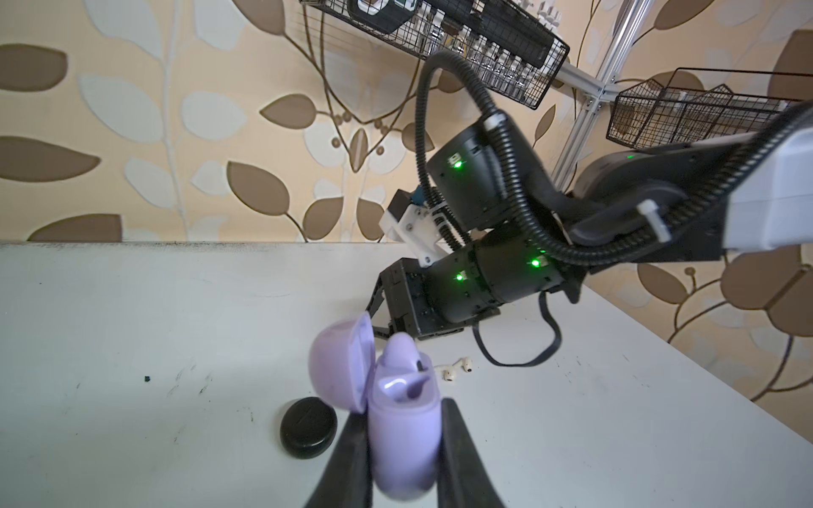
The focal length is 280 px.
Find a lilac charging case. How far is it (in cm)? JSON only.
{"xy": [391, 387], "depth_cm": 7.9}
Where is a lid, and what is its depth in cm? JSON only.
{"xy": [343, 350], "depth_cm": 8.0}
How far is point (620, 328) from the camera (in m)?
0.57
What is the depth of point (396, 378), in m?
0.08
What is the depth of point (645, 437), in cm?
36.1
